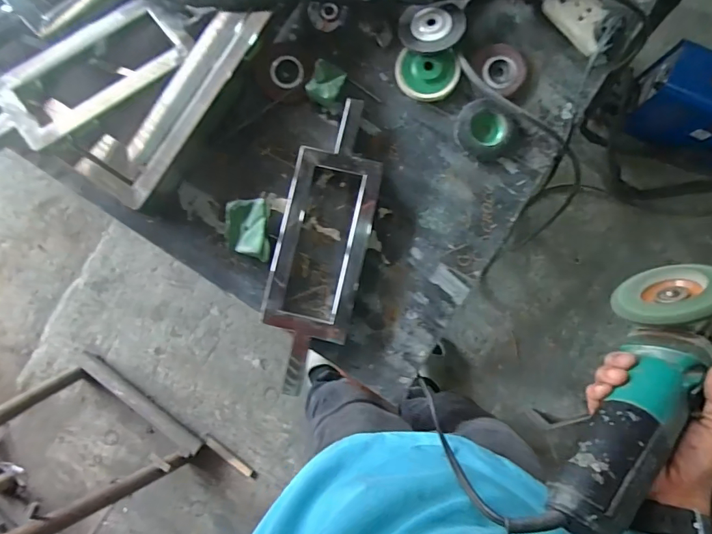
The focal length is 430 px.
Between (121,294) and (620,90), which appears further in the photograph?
(121,294)

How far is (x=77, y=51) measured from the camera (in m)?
0.645

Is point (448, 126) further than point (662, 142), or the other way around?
point (662, 142)

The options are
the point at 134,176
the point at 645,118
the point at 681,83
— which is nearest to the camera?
the point at 134,176

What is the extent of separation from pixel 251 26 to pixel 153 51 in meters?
0.187

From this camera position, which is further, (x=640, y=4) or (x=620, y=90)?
(x=620, y=90)

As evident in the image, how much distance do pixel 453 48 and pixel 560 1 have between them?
0.555 feet

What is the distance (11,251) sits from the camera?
4.919 ft

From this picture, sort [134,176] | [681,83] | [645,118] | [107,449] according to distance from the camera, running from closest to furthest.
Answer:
1. [134,176]
2. [681,83]
3. [645,118]
4. [107,449]

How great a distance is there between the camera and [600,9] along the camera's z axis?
639 millimetres

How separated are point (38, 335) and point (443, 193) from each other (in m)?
1.562

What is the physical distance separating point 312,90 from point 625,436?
0.575 meters

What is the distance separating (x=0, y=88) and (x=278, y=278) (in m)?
0.448

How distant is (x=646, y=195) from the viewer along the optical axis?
133.3cm

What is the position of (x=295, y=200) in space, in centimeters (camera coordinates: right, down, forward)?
(-9.3, -10.0, 65.5)

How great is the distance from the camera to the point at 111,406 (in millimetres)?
1419

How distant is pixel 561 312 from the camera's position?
1.385 m

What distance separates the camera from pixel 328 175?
2.187 feet

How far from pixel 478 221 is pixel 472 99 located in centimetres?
19.1

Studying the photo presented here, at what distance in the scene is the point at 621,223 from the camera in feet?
4.439

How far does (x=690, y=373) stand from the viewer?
37.4 centimetres

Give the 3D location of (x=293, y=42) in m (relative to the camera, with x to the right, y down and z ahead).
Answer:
(-0.098, -0.353, 0.677)

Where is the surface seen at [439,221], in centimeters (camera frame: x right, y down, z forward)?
(12.8, -6.9, 65.8)
